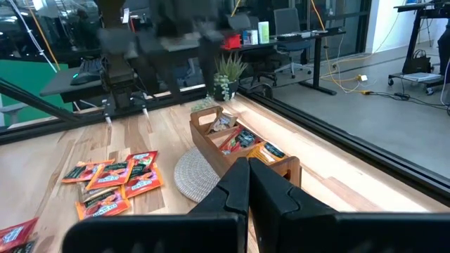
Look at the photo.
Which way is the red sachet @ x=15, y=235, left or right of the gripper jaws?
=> left
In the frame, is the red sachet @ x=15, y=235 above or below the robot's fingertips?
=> below
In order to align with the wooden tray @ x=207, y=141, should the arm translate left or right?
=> left
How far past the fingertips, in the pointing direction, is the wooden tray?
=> about 10.2 inches
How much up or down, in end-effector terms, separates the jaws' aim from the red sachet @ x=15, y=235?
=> down 7.4 inches
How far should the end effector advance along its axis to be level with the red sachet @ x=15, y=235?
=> about 5.4 inches
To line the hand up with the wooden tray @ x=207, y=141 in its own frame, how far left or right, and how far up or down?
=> left 2.0 inches and down 4.1 inches
